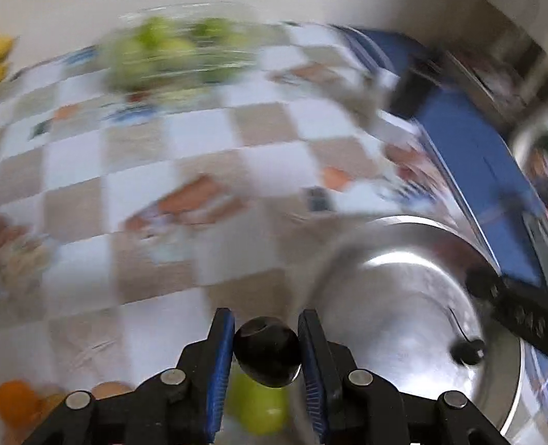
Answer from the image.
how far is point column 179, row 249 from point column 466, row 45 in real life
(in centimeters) roughly 70.6 centimeters
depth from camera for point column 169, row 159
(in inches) It's about 11.1 inches away.
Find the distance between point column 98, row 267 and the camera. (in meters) Roughly 0.224 meters from the viewpoint.
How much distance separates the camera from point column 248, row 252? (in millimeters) 253 millimeters, roughly.
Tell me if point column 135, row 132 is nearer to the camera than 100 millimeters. no
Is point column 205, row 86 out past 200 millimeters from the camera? yes
